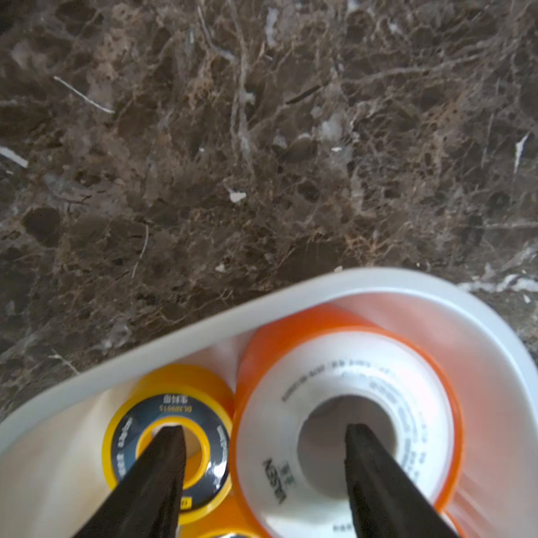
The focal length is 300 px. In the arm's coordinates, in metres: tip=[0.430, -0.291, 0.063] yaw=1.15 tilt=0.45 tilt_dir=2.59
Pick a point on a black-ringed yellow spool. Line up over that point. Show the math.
Black-ringed yellow spool: pixel (181, 395)
Where the gripper would land: (263, 439)
Error right in the picture ≈ -0.031 m
Error up in the picture ≈ 0.004 m
Picture right, in the arm's axes = (cos(yaw), sin(yaw)) = (cos(1.15), sin(1.15)) = (0.408, 0.913)
Picture up, in the arm's axes = (-sin(yaw), cos(yaw)) = (-0.913, 0.408)
Move = error right × picture right + error up × picture up = -0.031 × (0.408, 0.913) + 0.004 × (-0.913, 0.408) = (-0.016, -0.027) m
Target = tip + move = (0.430, -0.291) + (-0.016, -0.027) = (0.414, -0.318) m
Length of the move = √((-0.016)² + (-0.027)²) = 0.031 m
Lined up before the move (within 0.02 m)? 0.031 ≥ 0.02, so no
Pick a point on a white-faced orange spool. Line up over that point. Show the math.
White-faced orange spool: pixel (330, 372)
Where the gripper would land: (263, 439)
Error right in the picture ≈ 0.018 m
Error up in the picture ≈ 0.022 m
Picture right, in the arm's axes = (cos(yaw), sin(yaw)) = (cos(1.15), sin(1.15)) = (0.408, 0.913)
Picture up, in the arm's axes = (-sin(yaw), cos(yaw)) = (-0.913, 0.408)
Move = error right × picture right + error up × picture up = 0.018 × (0.408, 0.913) + 0.022 × (-0.913, 0.408) = (-0.013, 0.025) m
Target = tip + move = (0.430, -0.291) + (-0.013, 0.025) = (0.417, -0.266) m
Length of the move = √((-0.013)² + 0.025²) = 0.028 m
Lined up before the move (within 0.02 m)? 0.028 ≥ 0.02, so no
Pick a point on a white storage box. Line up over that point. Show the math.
White storage box: pixel (31, 486)
Where the gripper would land: (263, 439)
Error right in the picture ≈ -0.071 m
Error up in the picture ≈ -0.011 m
Picture right, in the arm's axes = (cos(yaw), sin(yaw)) = (cos(1.15), sin(1.15)) = (0.408, 0.913)
Picture up, in the arm's axes = (-sin(yaw), cos(yaw)) = (-0.913, 0.408)
Move = error right × picture right + error up × picture up = -0.071 × (0.408, 0.913) + (-0.011) × (-0.913, 0.408) = (-0.019, -0.069) m
Target = tip + move = (0.430, -0.291) + (-0.019, -0.069) = (0.411, -0.360) m
Length of the move = √((-0.019)² + (-0.069)²) = 0.072 m
Lined up before the move (within 0.02 m)? 0.072 ≥ 0.02, so no
